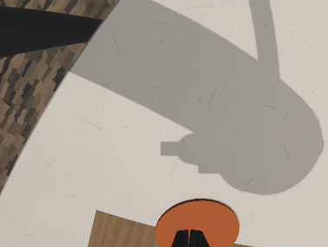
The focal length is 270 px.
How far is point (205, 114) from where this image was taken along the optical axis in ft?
0.730

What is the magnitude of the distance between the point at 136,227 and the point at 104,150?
9.1 centimetres

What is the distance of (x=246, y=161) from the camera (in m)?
0.237

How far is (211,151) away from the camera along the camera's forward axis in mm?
234

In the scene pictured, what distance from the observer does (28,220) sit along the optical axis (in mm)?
267

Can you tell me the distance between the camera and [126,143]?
232mm

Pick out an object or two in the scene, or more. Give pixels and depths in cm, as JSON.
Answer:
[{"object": "coaster", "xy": [200, 218], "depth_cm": 25.3}]

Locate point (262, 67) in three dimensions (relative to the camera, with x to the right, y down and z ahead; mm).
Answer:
(81, -46, 208)

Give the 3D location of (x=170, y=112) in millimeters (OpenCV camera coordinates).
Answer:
(6, -9, 222)

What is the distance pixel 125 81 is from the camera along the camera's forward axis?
0.214 metres

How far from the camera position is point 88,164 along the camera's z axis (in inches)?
9.45

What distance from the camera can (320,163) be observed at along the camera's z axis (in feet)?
0.780
